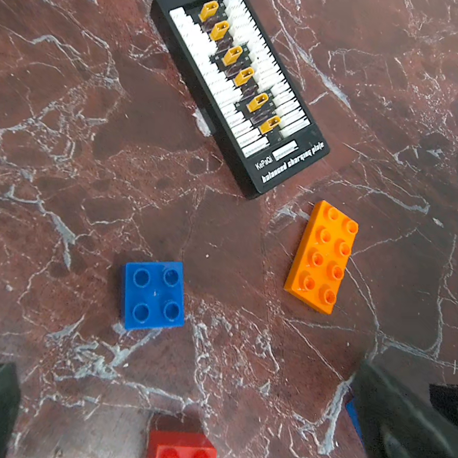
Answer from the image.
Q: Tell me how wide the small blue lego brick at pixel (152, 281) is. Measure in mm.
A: 32
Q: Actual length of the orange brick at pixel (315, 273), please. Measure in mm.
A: 63
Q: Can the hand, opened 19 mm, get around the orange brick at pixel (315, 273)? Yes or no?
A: no
